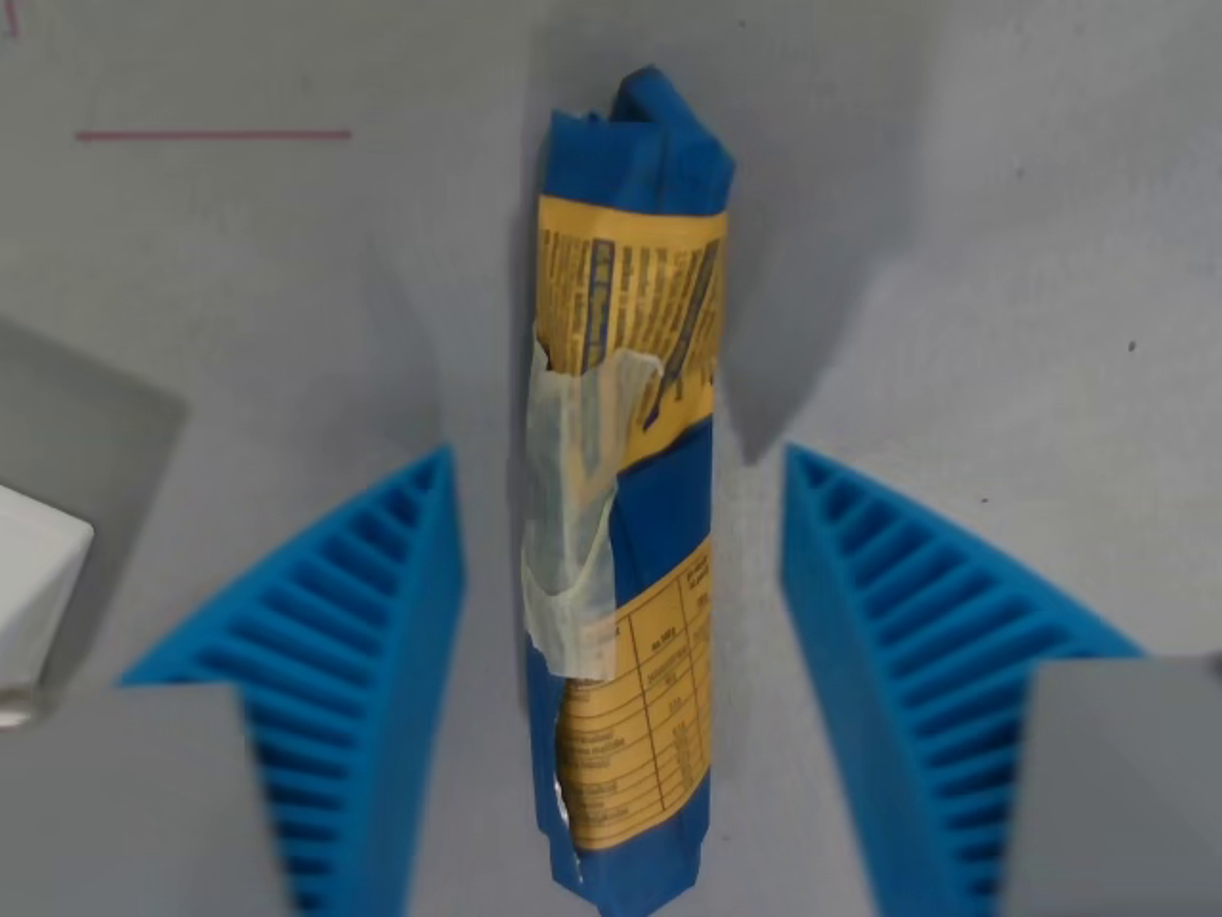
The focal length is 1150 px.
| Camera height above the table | 0.199 m |
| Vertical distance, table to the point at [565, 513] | 0.035 m |
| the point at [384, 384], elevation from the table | 0.000 m |
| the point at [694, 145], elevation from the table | 0.033 m |
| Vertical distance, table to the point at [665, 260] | 0.033 m |
